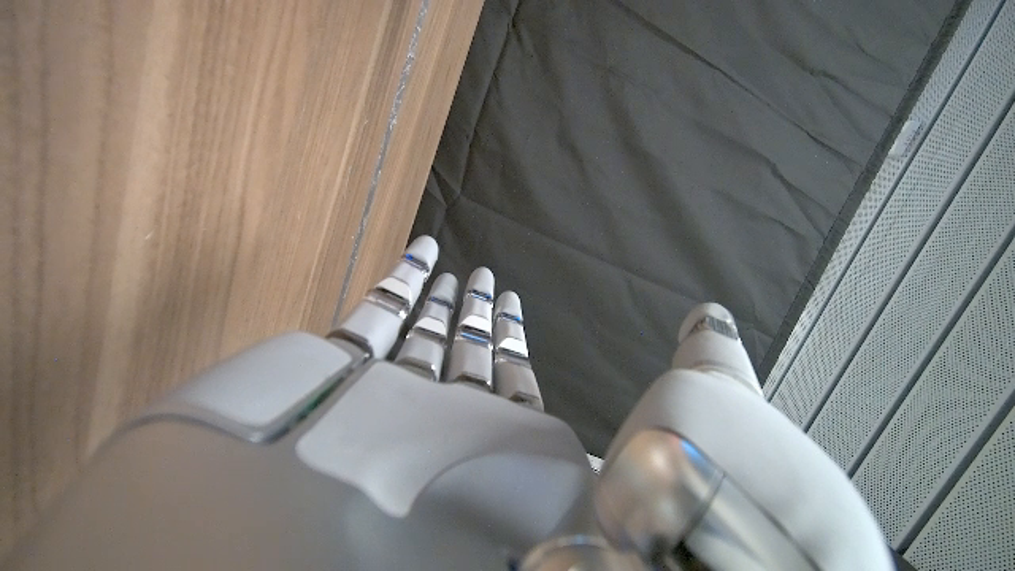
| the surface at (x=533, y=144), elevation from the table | 15 centimeters |
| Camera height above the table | 14 centimeters |
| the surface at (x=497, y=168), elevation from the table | 11 centimeters |
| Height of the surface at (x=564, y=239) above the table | 28 centimeters |
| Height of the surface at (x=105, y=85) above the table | 0 centimeters |
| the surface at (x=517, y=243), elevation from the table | 19 centimeters |
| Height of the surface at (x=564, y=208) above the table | 25 centimeters |
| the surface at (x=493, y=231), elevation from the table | 14 centimeters |
